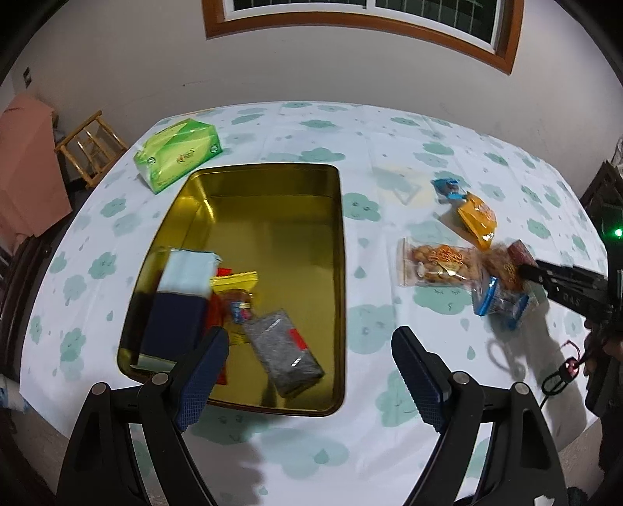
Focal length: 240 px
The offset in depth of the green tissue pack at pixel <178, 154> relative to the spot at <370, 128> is -10.4 cm.
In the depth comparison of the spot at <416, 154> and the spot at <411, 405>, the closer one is the spot at <411, 405>.
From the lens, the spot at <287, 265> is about 23.7 cm away.
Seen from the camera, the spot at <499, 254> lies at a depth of 22.2 cm.
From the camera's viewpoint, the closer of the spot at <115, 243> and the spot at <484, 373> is the spot at <484, 373>.
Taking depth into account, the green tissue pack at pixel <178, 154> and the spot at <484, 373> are 47.6 cm apart.
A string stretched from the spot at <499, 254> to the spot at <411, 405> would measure 20.0 cm.
